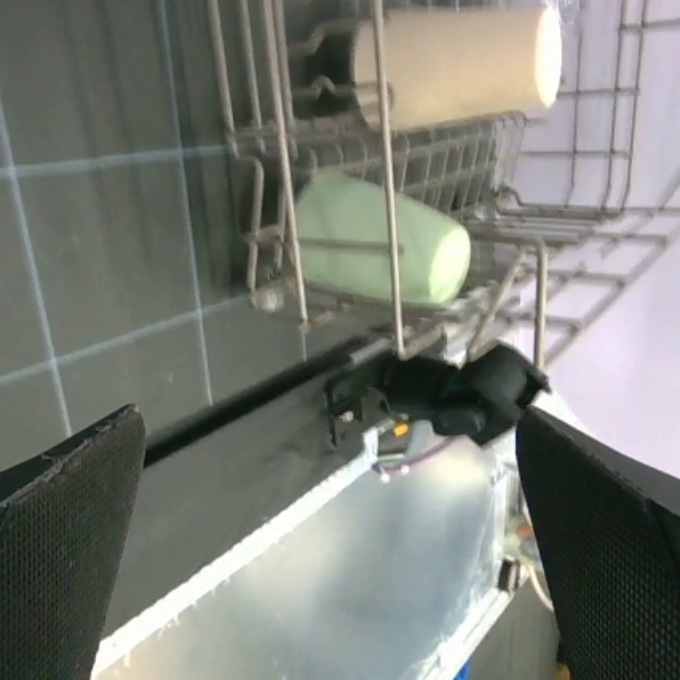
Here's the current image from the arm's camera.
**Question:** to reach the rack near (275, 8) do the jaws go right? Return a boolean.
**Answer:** false

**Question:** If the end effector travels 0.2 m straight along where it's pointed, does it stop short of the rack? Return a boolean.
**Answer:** true

